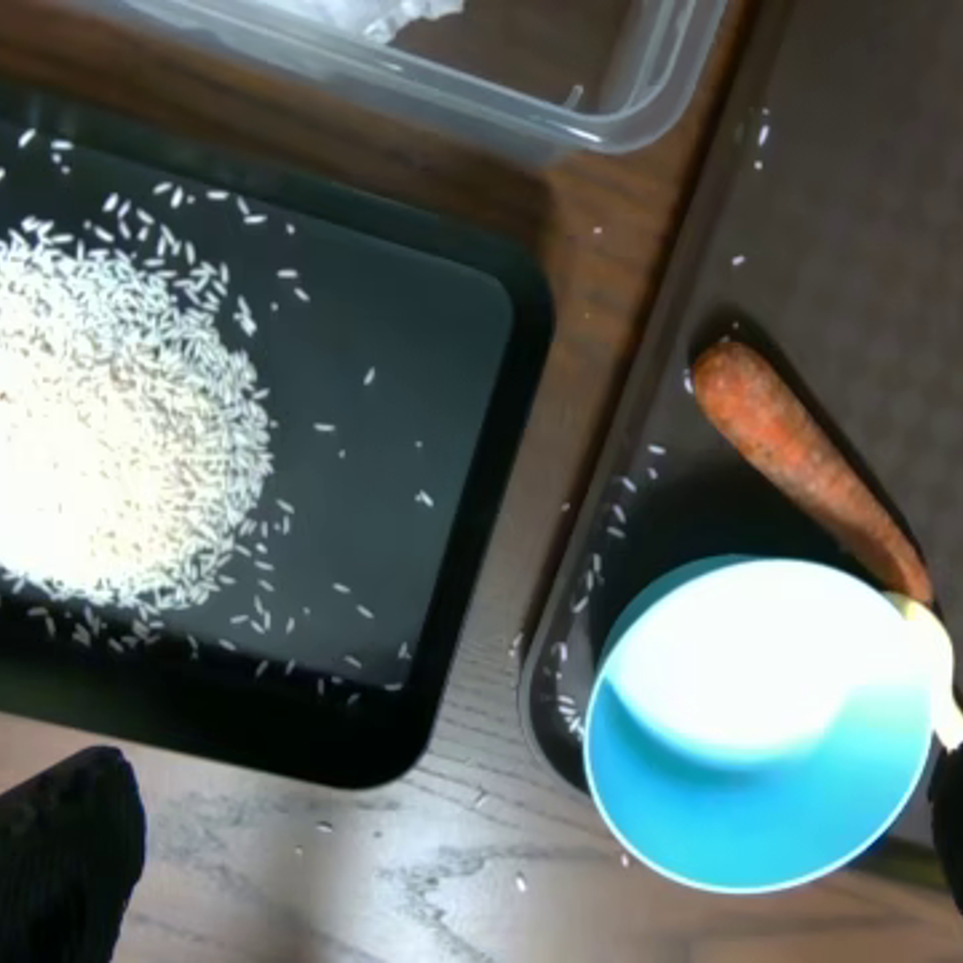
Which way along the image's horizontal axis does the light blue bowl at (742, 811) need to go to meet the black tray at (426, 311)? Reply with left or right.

left

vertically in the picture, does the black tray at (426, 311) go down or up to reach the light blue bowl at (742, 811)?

down

